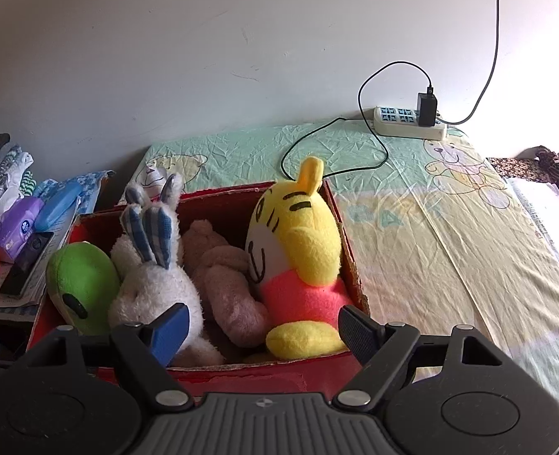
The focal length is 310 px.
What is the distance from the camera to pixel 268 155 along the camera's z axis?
60.9 centimetres

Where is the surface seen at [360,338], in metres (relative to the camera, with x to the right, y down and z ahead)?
(0.031, 0.043, 0.112)

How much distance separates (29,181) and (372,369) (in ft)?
2.936

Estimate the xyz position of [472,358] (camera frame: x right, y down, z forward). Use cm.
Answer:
(5.9, 3.9, 7.5)

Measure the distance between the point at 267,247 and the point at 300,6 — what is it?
53.4 cm

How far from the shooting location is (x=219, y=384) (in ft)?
0.652

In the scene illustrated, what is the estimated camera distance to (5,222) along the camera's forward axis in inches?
17.65

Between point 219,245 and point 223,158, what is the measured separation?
0.354m

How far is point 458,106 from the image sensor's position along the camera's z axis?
66.7 cm

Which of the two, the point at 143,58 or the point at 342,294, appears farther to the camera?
the point at 143,58

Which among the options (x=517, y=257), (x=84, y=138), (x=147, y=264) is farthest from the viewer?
(x=84, y=138)

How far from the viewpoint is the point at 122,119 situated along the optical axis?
0.655 meters

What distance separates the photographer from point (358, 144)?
2.013ft

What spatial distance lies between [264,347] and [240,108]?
0.577 metres

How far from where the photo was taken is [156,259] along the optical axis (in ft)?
0.724

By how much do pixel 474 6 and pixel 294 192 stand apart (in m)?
0.701

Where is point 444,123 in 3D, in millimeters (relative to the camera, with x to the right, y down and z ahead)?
(355, -223, 573)

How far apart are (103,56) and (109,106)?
13.0 cm

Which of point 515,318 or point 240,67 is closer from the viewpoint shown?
point 515,318

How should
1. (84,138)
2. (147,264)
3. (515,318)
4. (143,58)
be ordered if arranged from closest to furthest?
(147,264), (515,318), (143,58), (84,138)

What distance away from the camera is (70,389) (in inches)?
1.92

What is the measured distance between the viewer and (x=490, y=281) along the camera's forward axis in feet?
1.151

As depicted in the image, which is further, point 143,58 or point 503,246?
point 143,58
